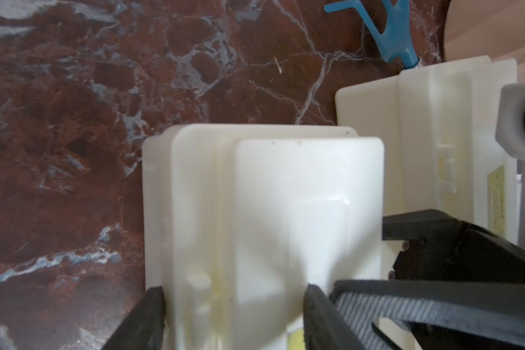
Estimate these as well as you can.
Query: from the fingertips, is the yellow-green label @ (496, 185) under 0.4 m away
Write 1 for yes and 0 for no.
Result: 1
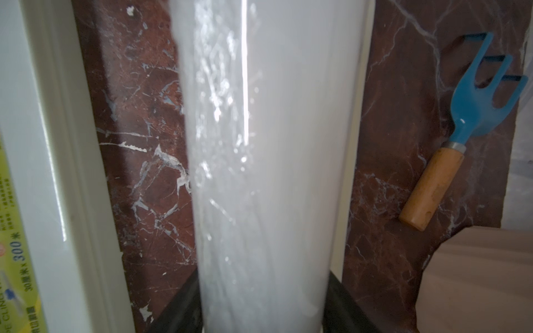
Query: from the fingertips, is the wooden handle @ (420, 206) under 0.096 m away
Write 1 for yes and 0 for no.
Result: 0
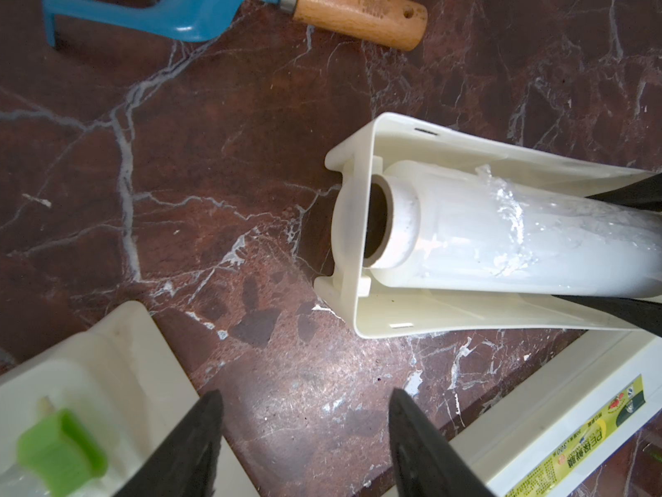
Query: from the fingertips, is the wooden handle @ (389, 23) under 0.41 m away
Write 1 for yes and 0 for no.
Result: 1
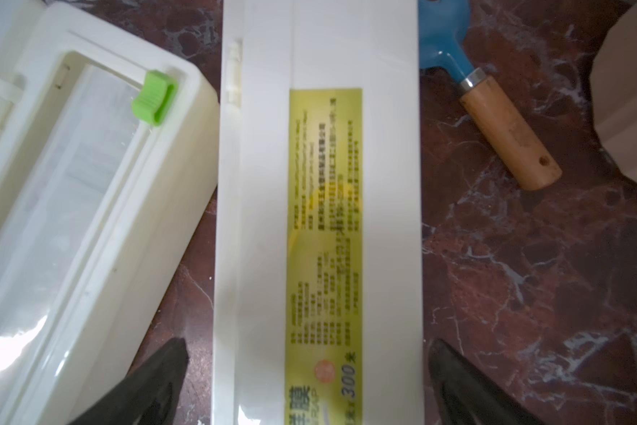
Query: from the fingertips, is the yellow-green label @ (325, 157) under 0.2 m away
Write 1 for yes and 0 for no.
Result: 1
